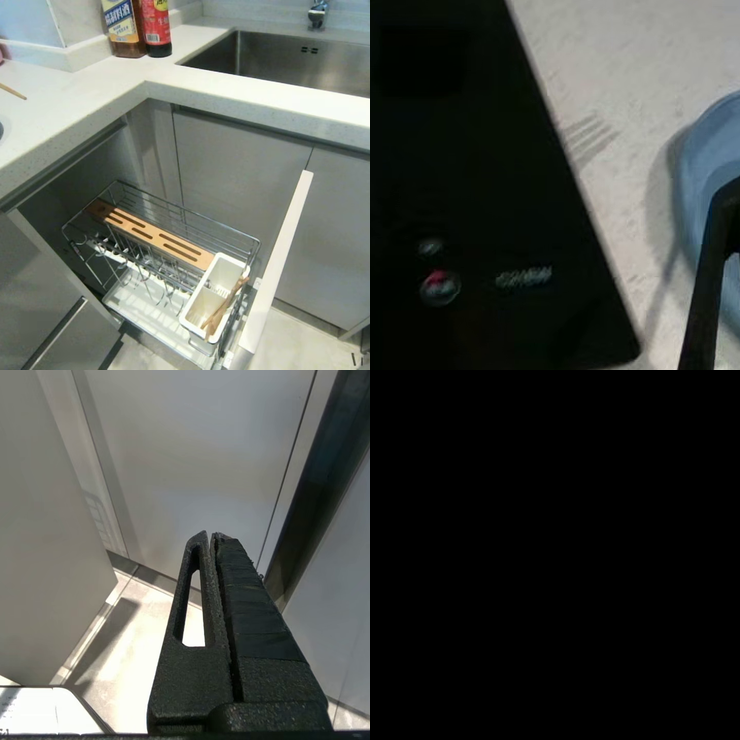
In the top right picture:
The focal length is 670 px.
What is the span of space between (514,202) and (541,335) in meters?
0.061

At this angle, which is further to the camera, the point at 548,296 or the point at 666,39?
the point at 666,39

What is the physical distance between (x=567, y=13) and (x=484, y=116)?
10.7 cm

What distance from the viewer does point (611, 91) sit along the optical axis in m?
0.358

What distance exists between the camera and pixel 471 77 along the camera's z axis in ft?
1.070

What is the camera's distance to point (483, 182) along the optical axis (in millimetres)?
289

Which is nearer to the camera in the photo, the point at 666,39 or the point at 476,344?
the point at 476,344

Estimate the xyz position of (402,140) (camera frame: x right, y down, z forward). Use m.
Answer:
(-0.060, -0.017, 0.293)

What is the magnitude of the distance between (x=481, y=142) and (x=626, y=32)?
135 mm

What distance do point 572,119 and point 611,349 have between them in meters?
0.127

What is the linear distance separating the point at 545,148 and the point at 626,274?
0.226ft

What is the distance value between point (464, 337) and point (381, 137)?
94mm

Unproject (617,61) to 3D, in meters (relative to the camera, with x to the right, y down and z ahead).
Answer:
(0.035, -0.068, 0.374)

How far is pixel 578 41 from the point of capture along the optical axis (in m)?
0.375

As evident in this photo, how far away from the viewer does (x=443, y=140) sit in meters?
0.298

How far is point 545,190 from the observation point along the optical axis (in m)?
0.295

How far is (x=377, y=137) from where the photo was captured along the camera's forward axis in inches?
11.43

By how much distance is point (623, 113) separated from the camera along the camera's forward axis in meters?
0.350

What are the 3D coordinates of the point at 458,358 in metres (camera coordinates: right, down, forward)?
(-0.032, 0.060, 0.238)

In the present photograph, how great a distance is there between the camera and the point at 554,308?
0.846ft
